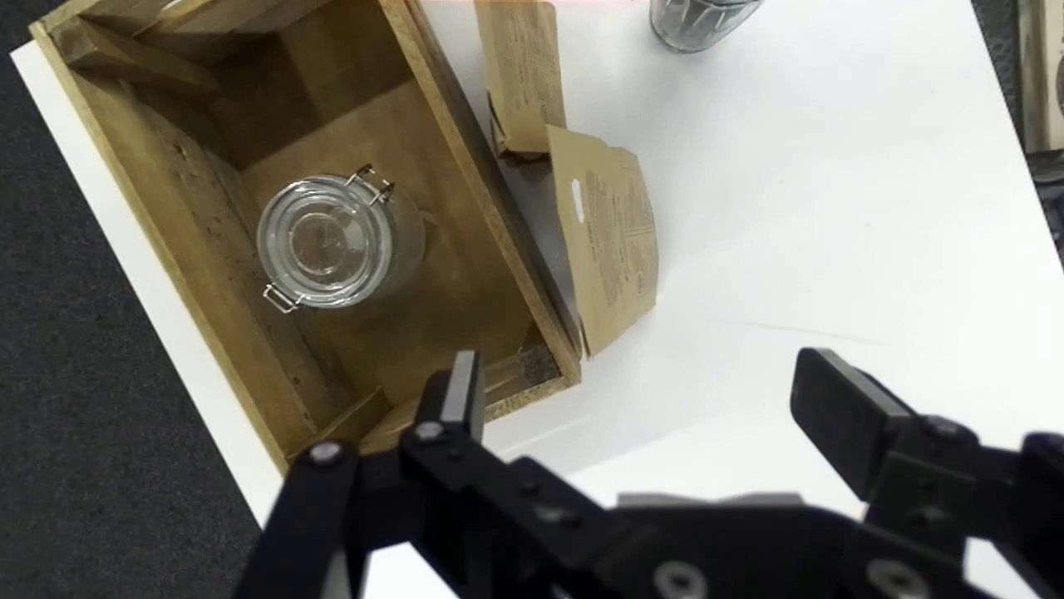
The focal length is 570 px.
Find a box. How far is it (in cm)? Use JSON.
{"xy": [238, 94], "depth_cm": 49.5}
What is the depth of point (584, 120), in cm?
47.6
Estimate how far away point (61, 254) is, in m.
1.365
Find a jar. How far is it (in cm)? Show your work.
Position in the image: (342, 227)
Opposite edges: (260, 256), (422, 222)
Span in the image = √((422 - 260)² + (256 - 222)²) = 166 px
True span ≈ 12.4 cm
Distance = focal length × true span / span in the image = 570 × 12.4 / 166 = 42.6 cm
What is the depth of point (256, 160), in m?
0.501
